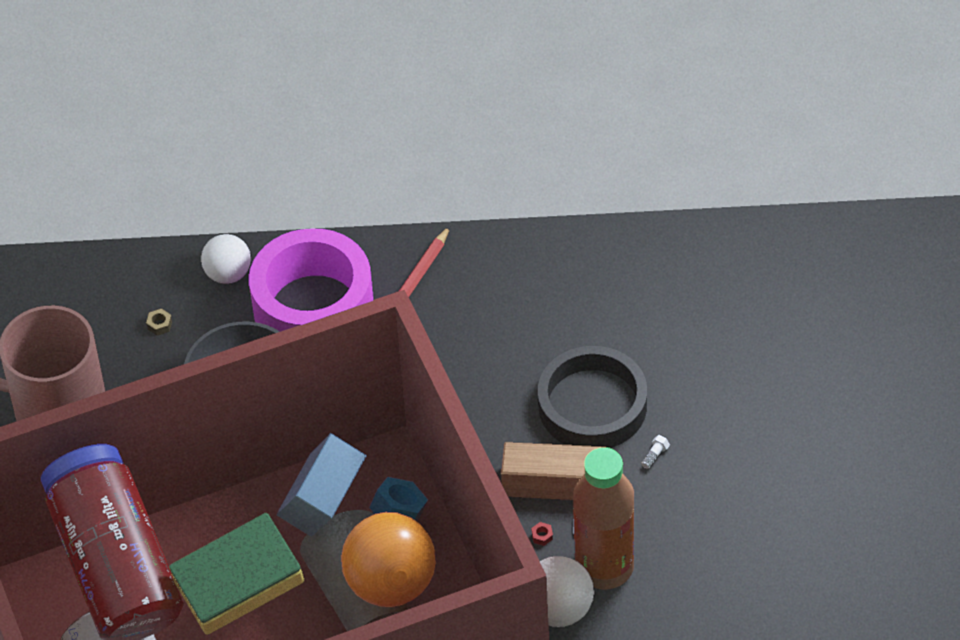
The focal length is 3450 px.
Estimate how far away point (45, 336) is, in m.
2.92
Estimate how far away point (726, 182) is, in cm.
405.9
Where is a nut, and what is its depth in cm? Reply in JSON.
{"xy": [542, 528], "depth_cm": 285.8}
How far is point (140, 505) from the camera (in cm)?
271.9
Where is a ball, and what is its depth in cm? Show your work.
Position in the image: (566, 590)
Endpoints: (564, 557), (572, 622)
Apparent size = √((572 − 564)² + (622 − 557)²) = 65 px
Real size ≈ 5.3 cm
Distance from the camera = focal length × real size / apparent size = 3450 × 5.3 / 65 = 281.3 cm
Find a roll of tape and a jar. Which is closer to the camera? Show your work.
Roll of tape: pixel (303, 262), depth ≈ 301.6 cm
Jar: pixel (111, 544), depth ≈ 268.5 cm
Depths: 268.5 < 301.6
Answer: jar
